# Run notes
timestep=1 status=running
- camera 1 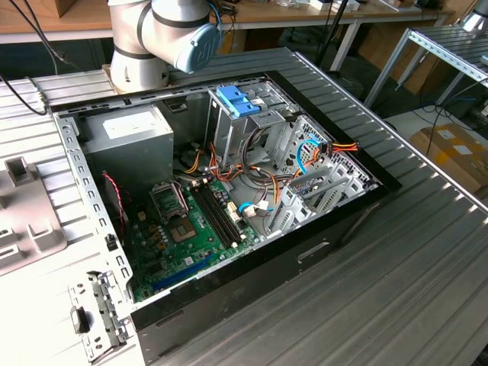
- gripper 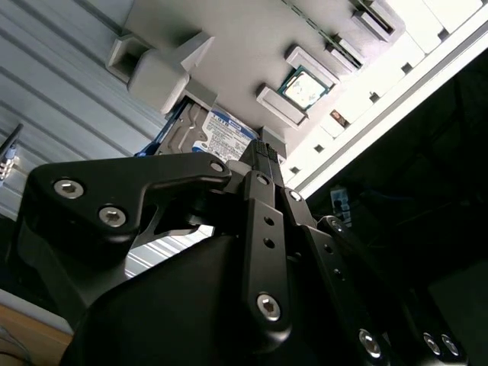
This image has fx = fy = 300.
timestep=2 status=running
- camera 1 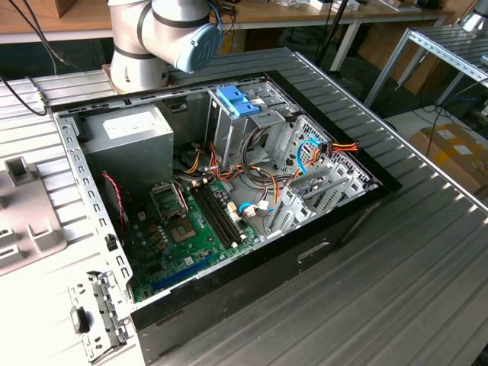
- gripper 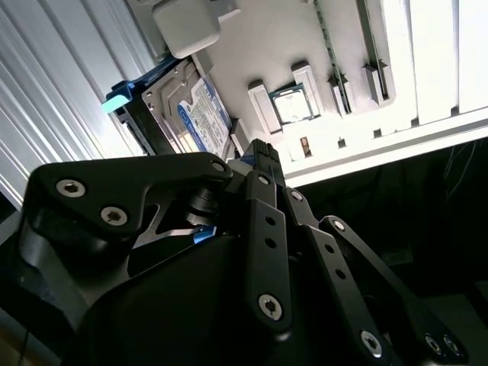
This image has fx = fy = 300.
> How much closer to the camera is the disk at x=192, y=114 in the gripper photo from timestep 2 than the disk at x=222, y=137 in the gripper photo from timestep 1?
4.6 centimeters
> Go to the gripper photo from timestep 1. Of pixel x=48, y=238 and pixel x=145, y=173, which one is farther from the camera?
Pixel x=145, y=173
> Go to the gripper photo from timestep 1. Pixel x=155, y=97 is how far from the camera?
18.4 centimeters
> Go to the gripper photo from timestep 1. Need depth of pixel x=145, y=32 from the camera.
29.3 centimeters
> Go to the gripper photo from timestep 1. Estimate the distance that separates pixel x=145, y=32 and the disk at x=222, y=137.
13.1 centimeters
